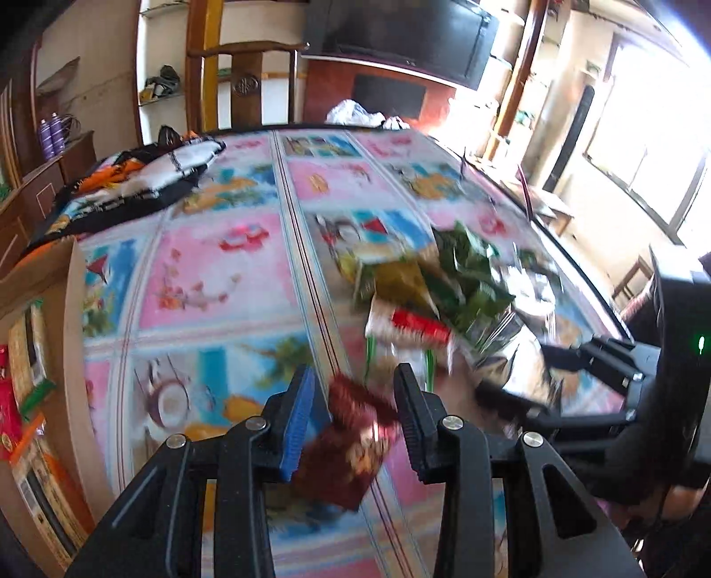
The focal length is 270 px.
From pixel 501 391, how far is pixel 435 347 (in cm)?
5.3

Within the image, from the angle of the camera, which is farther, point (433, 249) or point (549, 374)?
point (433, 249)

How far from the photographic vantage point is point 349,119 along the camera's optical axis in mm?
1227

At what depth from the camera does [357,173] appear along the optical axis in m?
0.365

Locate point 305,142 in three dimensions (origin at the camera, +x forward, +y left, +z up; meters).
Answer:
(0.431, 0.088, 0.283)

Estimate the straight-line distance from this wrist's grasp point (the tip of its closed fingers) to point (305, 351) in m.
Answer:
0.052

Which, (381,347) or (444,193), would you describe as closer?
(381,347)

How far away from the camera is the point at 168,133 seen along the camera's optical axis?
277mm

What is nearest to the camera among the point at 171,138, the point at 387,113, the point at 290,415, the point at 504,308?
the point at 290,415

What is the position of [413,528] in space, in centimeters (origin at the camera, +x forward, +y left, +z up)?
(10.8, -3.3, -12.6)

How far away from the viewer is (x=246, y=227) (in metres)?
0.246

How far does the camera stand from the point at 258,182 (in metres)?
0.309

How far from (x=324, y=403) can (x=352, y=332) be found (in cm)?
5.5

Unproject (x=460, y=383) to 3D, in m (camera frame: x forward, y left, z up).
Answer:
(0.175, -0.074, -0.059)

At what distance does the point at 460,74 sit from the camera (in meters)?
1.240

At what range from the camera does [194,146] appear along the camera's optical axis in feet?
0.949

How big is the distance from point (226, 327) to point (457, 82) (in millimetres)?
1987

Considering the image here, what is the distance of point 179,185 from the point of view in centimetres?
26.8

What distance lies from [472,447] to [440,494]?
92 mm

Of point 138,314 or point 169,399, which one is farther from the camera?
point 138,314

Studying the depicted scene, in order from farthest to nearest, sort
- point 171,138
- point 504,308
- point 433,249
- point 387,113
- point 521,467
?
point 387,113 → point 171,138 → point 433,249 → point 504,308 → point 521,467

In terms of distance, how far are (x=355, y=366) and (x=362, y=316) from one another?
4.1cm

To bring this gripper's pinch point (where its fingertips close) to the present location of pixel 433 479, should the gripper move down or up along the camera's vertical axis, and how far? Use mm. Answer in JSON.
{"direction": "down", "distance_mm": 19}

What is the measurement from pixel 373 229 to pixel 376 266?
83mm

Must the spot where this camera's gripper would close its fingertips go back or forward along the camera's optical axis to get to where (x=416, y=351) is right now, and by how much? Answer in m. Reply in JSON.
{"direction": "forward", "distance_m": 0.036}

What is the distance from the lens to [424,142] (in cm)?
48.9

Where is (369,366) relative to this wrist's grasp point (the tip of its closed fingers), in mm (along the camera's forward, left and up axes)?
(30, -10, -6)
